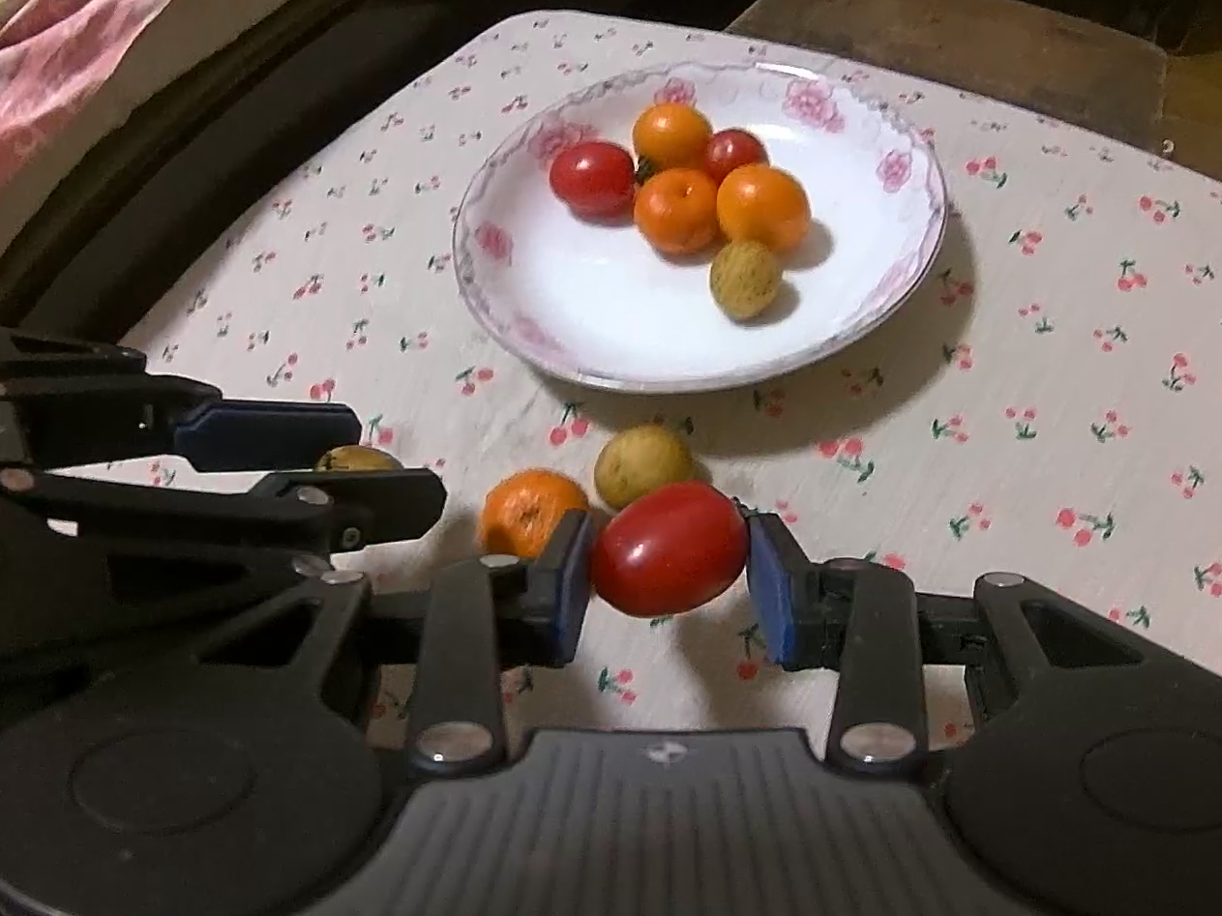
Would the orange at 762,202 need a longer hook than the red tomato at 676,546 to pull it in to the camera?
A) no
B) yes
-> B
A time-of-flight sensor at the camera times light round trips. Which gives the shorter round trip: the orange at 762,202 or the red tomato at 676,546?
A) the orange
B) the red tomato
-> B
